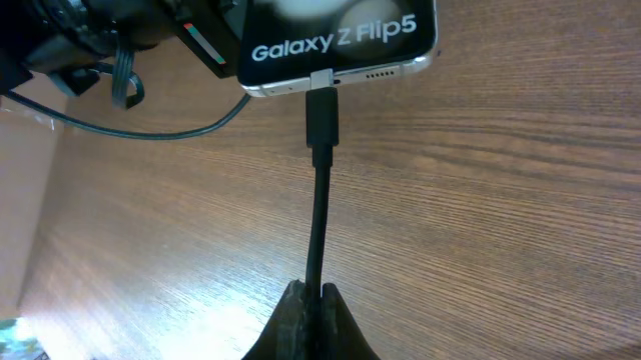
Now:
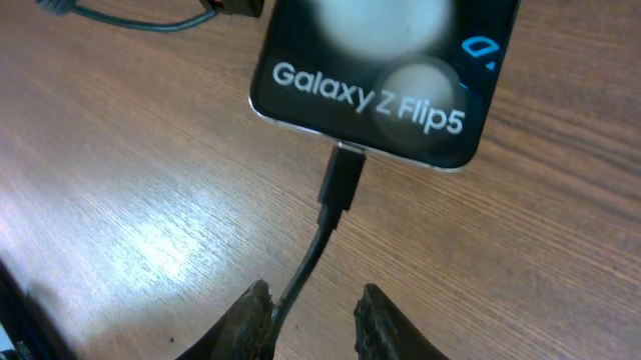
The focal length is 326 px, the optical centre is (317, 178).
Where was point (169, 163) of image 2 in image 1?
[242, 245]
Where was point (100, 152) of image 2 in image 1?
[178, 249]
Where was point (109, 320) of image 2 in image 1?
out of view
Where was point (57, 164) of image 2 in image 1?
[142, 268]
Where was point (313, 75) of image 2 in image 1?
moved
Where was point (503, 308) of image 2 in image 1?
[605, 316]
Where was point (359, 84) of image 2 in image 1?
moved
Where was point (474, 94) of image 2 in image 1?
moved
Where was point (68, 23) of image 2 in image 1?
[137, 147]
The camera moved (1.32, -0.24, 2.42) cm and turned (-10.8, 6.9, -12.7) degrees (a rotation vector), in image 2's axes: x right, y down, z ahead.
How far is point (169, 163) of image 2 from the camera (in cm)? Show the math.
Same point in image 1: (242, 245)
Lens distortion: small
With the camera's turn undone = (242, 245) rotated by (10.8, -6.9, 12.7) degrees = (195, 162)
Parallax in x = 195 - 169 = 26 px
Pixels from centre = 195 - 317 = -122 px
Depth = (focal length × move right - pixels from centre × move ahead) / parallax = (326 × 1.32 - (-122) × 2.42) / 26 = (430.32 - (-295.24)) / 26 = 725.56 / 26 = 27.9 cm
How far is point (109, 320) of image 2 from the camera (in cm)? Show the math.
Same point in image 1: out of view, so can't triangulate
Depth ≈ 29.3 cm
